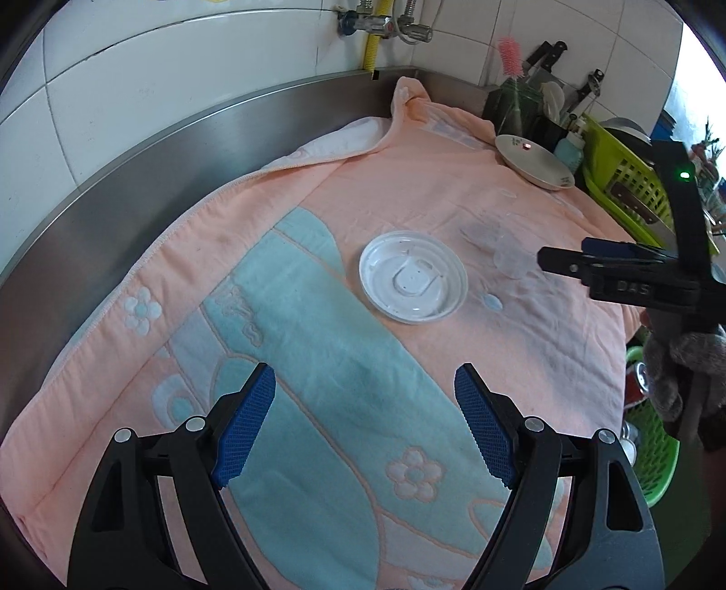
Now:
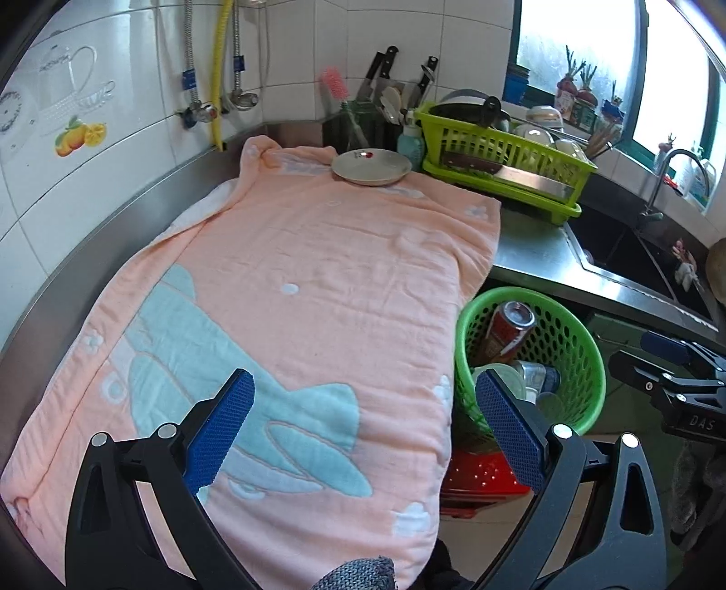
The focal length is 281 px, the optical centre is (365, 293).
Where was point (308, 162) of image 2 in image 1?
[459, 129]
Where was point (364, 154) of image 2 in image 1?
[522, 145]
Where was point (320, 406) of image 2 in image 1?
hidden
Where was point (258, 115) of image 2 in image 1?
[409, 55]
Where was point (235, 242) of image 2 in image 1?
[397, 203]
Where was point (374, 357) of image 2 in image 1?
[578, 417]
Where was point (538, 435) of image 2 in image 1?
on the gripper
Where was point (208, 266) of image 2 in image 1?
[360, 227]
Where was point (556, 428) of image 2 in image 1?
on the gripper
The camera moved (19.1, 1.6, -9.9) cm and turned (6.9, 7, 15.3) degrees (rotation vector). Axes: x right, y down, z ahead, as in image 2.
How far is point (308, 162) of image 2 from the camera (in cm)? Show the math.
Match in image 1: (459, 129)
Lens distortion: too large to triangulate
Depth ≈ 63.7 cm
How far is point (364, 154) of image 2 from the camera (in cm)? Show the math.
Match in image 1: (522, 145)
Lens distortion: too large to triangulate
Depth ≈ 65.6 cm
